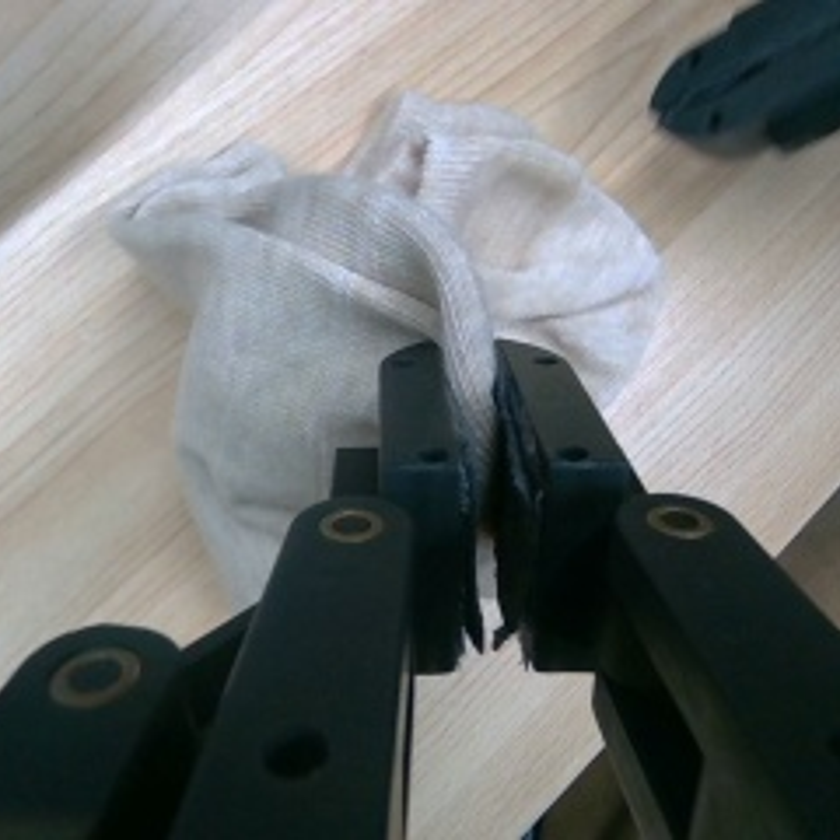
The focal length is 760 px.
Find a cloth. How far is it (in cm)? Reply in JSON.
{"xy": [365, 274], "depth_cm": 11.1}
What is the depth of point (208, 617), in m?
0.160
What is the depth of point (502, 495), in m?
0.100
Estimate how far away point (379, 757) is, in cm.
5.1
